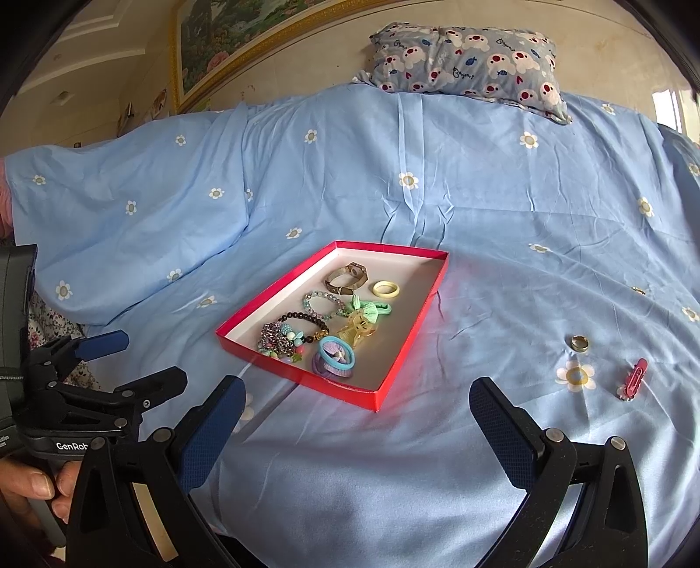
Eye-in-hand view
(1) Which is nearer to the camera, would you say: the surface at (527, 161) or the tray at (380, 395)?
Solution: It looks like the tray at (380, 395) is nearer.
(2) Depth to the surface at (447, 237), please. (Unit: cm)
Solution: Estimated at 50.8 centimetres.
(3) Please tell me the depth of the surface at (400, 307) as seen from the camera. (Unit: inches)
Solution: 13.1 inches or so.
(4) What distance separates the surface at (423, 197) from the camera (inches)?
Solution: The camera is 22.0 inches from the surface at (423, 197).
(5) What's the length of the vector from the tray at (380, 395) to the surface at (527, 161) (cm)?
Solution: ~59.5 centimetres
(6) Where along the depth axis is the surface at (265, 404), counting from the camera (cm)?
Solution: About 22.9 centimetres from the camera.
